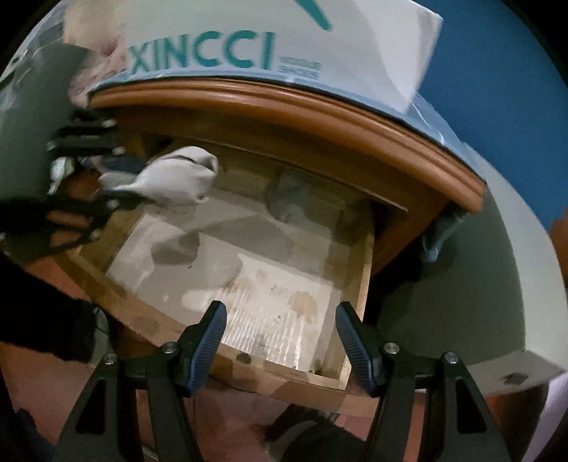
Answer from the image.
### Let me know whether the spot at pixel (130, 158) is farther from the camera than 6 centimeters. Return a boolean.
true

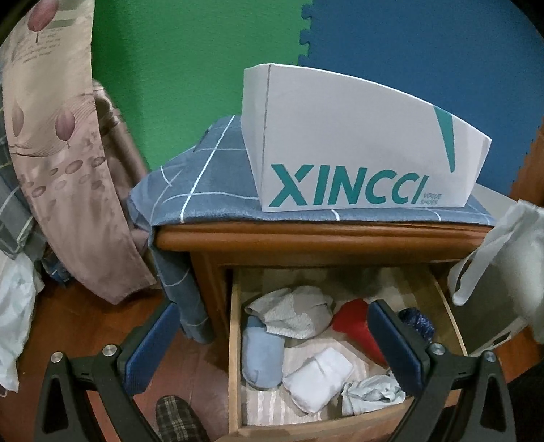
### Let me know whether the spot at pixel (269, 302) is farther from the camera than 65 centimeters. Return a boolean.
false

